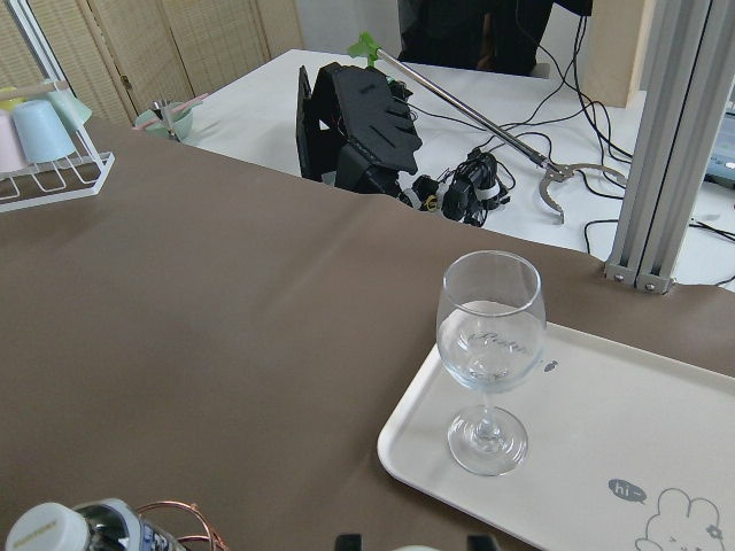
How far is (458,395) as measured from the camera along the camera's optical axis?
0.516 meters

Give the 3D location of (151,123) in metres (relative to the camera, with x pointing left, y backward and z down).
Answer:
(0.493, -1.201, -0.341)

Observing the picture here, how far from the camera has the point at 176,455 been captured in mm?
511

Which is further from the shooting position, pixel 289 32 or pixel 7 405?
pixel 289 32

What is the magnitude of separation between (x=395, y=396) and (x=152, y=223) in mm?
509

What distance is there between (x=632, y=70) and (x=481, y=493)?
3.097ft

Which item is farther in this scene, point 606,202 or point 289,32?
point 289,32

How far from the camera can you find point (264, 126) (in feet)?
4.120

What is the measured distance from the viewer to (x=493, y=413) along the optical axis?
49.3 centimetres

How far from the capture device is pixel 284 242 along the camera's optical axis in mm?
738

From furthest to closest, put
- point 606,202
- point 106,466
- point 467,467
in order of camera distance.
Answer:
1. point 606,202
2. point 106,466
3. point 467,467

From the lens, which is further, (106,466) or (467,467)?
(106,466)

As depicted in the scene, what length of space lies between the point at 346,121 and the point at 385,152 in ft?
0.262

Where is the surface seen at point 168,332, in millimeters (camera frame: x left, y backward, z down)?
(241, -638, 70)

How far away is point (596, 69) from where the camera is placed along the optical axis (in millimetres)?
1078

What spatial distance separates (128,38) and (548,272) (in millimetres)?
1619

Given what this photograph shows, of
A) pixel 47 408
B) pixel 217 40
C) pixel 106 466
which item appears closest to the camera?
pixel 106 466

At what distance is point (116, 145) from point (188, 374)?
66.5 cm

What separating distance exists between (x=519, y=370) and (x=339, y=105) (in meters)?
0.641

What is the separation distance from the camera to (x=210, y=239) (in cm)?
76.9

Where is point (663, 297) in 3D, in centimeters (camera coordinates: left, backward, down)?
(-31.4, -56.6, 2.6)

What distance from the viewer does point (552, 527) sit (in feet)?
1.363

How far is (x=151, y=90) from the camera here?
1.800 meters
